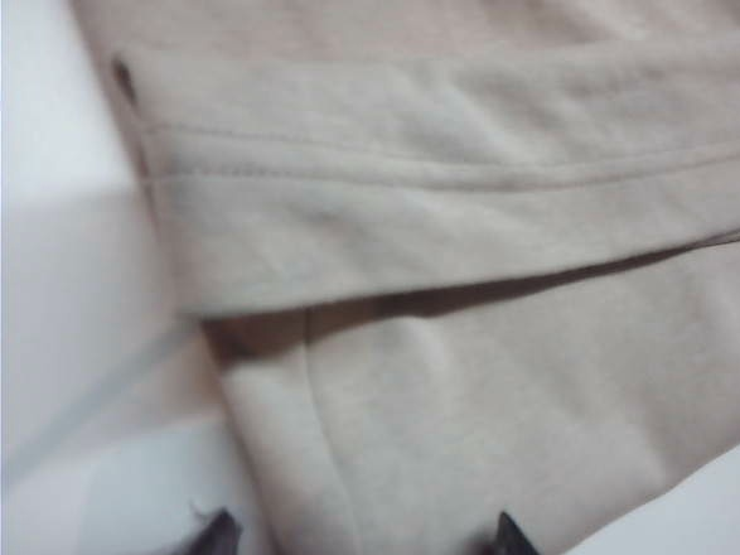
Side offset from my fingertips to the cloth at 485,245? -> About 24 millimeters to the right.
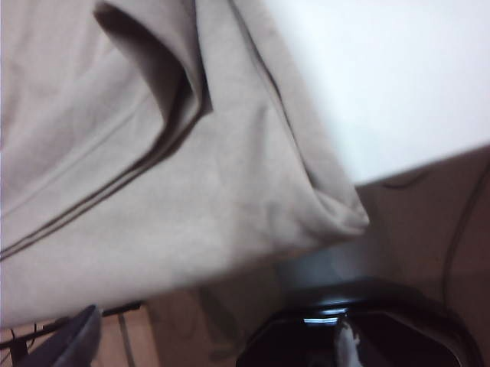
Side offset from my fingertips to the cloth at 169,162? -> About 28 millimeters to the left.
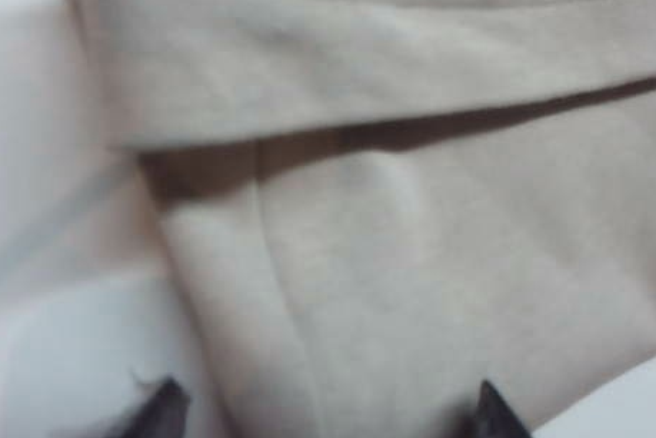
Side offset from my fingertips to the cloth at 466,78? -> About 24 millimeters to the right.
